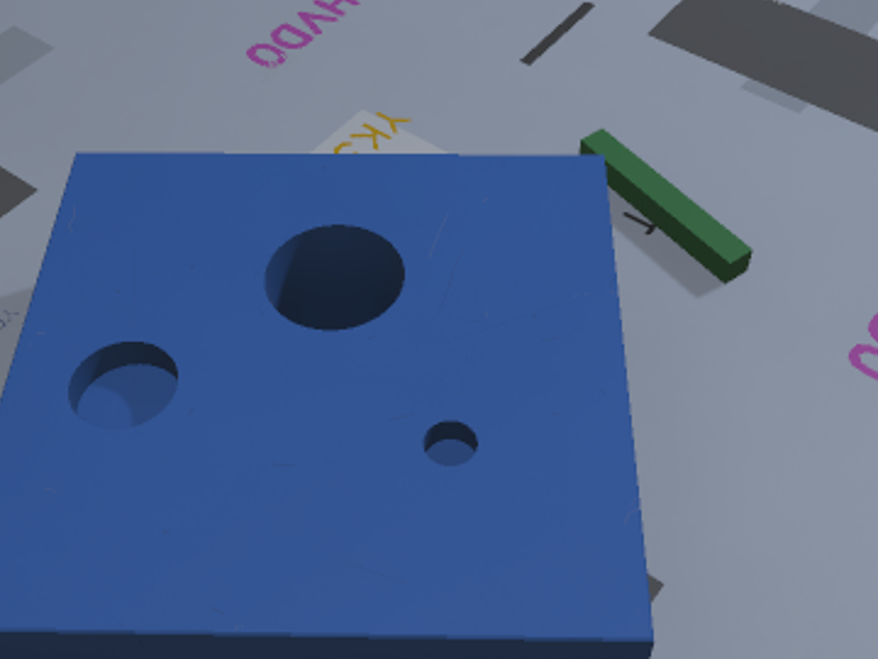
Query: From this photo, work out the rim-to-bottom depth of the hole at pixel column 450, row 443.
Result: 7 millimeters
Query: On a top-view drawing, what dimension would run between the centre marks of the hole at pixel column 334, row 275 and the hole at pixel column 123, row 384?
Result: 55 millimeters
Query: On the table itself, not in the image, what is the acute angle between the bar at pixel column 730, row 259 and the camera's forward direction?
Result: 36°
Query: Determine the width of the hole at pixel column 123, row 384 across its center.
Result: 24 millimeters
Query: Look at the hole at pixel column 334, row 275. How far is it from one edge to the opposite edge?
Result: 33 millimeters
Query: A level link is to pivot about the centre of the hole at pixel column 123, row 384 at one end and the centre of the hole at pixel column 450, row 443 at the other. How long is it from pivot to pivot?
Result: 74 millimeters
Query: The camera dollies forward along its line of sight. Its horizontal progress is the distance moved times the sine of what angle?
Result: 39°
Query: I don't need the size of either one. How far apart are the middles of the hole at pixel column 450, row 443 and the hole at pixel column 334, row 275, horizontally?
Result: 55 millimeters
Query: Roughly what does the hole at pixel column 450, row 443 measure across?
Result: 12 millimeters
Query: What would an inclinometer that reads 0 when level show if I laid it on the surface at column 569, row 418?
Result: 0°
